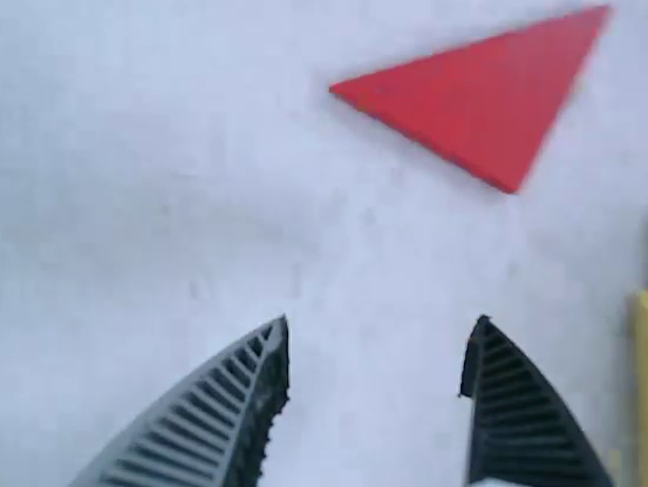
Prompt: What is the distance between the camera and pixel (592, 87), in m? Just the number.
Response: 0.18

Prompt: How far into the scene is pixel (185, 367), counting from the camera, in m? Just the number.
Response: 0.18

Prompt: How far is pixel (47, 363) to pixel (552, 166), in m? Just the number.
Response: 0.19

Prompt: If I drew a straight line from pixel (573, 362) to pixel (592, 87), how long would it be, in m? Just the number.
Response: 0.09

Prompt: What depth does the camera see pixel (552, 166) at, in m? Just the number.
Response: 0.18

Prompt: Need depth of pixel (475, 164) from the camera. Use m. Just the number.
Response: 0.17

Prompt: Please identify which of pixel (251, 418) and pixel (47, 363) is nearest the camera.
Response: pixel (251, 418)

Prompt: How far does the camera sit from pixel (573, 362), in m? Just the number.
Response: 0.18

